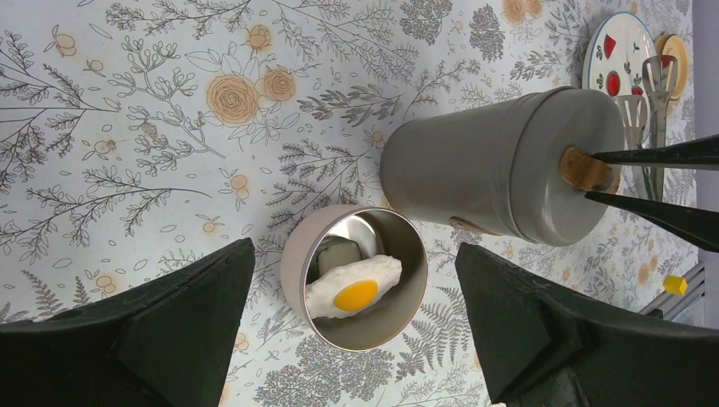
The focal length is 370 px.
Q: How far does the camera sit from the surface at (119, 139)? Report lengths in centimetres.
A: Looks like 25.3 cm.
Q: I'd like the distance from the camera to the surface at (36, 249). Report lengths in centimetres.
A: Estimated at 23.5 cm.
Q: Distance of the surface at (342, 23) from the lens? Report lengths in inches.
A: Maybe 13.0 in.
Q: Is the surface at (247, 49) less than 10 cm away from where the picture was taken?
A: no
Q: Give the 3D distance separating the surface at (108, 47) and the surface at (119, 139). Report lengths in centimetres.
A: 6.2 cm
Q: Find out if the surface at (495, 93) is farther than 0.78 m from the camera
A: no
